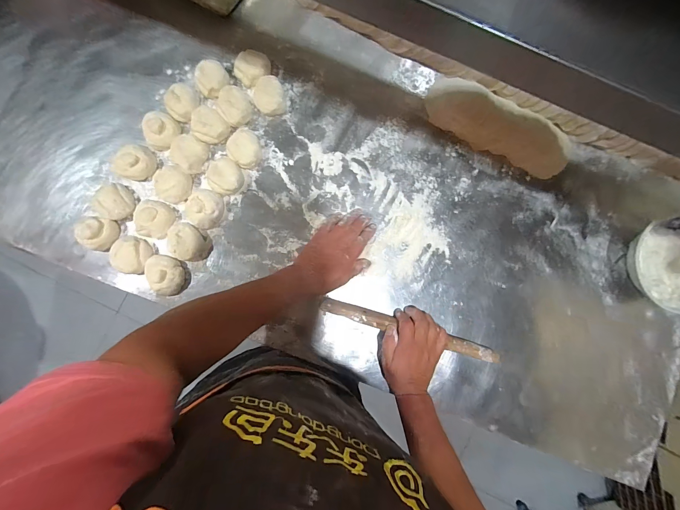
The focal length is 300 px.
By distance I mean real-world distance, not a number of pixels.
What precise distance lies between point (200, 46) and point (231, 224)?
304 millimetres

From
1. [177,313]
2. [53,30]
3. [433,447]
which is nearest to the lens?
[177,313]

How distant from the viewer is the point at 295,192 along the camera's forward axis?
0.51 m

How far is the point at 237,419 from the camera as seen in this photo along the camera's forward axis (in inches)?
9.13

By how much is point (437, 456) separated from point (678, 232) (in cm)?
54.5

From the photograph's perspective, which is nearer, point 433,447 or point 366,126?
point 433,447

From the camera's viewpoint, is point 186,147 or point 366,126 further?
point 366,126

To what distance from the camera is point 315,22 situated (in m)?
0.51

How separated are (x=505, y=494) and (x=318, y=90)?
1.70 meters

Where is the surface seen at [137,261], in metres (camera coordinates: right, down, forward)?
(-0.314, 0.010, 0.460)

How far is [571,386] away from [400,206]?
0.44 m

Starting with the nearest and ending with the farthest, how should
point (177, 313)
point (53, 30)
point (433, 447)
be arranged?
point (177, 313) → point (433, 447) → point (53, 30)

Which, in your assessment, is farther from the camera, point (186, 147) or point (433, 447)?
point (186, 147)

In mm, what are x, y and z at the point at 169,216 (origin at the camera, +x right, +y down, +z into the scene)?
(-275, -63, 478)

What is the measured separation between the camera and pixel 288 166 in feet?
1.68

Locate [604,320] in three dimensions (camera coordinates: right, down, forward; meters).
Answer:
(0.483, 0.118, 0.544)

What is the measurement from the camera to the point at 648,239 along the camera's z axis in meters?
0.51

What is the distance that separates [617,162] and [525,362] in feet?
1.29

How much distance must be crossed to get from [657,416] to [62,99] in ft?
3.72

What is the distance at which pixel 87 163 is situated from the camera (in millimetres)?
479

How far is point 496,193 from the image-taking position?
21.18 inches

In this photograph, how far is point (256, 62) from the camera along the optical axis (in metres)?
0.48

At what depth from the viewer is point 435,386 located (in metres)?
0.52
